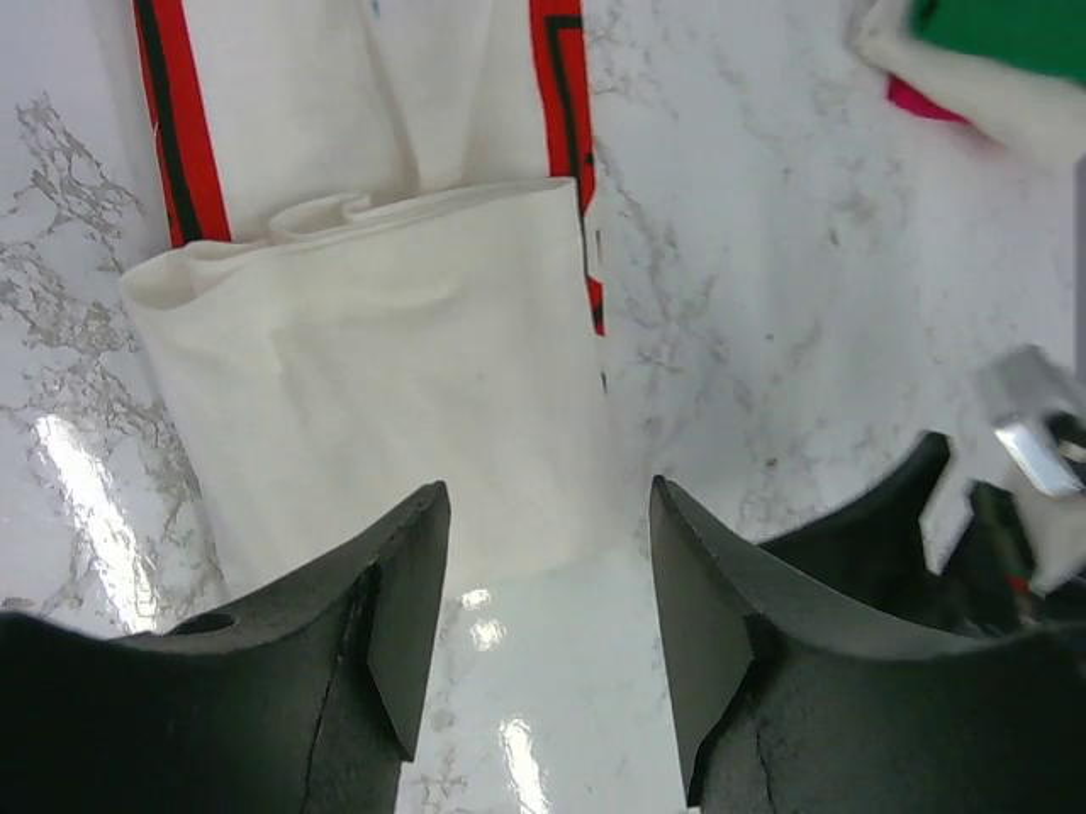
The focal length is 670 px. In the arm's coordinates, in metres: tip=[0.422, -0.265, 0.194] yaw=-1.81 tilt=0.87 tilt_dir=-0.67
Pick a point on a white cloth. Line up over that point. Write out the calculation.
White cloth: pixel (363, 355)
Where the gripper would land: (379, 414)
Error right in the image ≈ -0.006 m
Error up in the image ≈ 0.027 m
Image right, in the arm's axes = (cos(yaw), sin(yaw)) = (cos(-1.81), sin(-1.81)) = (-0.237, -0.972)
Image up, in the arm's axes = (-sin(yaw), cos(yaw)) = (0.972, -0.237)
Move = error right * image right + error up * image up = -0.006 * (-0.237, -0.972) + 0.027 * (0.972, -0.237) = (0.028, -0.001) m
Goal = tip + move = (0.422, -0.265) + (0.028, -0.001) = (0.450, -0.266) m
Distance to move = sqrt(0.028^2 + (-0.001)^2) = 0.028 m
Already lined up (within 0.02 m)? 0.028 >= 0.02, so no
